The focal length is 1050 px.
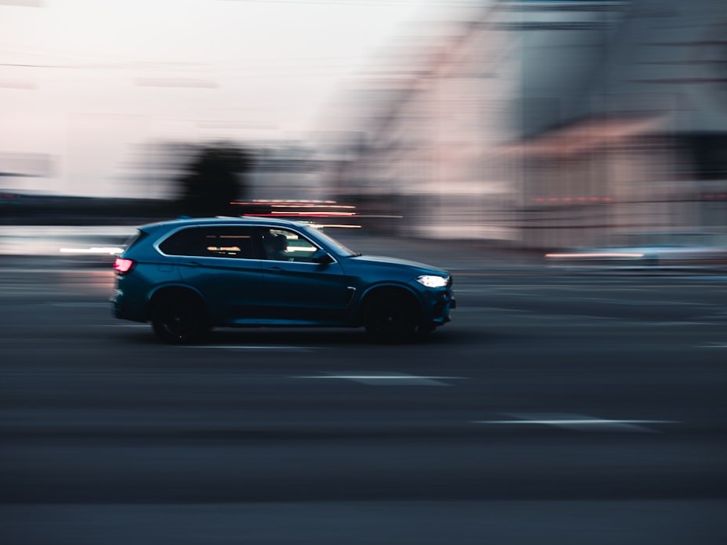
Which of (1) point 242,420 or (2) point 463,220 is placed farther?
(2) point 463,220

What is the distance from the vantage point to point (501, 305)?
17.8 metres

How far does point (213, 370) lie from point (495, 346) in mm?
3472

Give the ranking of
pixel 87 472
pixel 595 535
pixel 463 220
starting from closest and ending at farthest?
pixel 595 535, pixel 87 472, pixel 463 220

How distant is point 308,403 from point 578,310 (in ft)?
31.5

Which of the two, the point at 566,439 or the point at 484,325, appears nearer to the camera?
the point at 566,439

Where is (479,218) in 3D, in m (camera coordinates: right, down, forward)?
(7.34, -3.42, 66.58)

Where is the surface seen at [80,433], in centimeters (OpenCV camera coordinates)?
(-189, 108, 701)

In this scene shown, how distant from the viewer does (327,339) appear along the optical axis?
12.2 metres

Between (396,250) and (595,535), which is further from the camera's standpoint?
(396,250)

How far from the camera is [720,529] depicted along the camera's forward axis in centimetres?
482

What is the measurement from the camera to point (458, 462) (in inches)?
243

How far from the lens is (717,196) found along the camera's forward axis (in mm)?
43507

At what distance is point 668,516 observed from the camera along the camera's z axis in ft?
16.5

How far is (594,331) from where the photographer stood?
13531mm

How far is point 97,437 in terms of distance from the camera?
6.88 metres

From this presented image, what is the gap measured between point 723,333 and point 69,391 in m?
8.53

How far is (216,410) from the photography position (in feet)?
25.7

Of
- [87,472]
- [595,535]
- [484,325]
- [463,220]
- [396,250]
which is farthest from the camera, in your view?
[463,220]

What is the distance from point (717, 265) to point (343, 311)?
2287cm

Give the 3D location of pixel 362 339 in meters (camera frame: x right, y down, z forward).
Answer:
(-0.01, 0.78, 12.27)

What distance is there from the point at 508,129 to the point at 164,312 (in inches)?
1883

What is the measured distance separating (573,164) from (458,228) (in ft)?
60.8
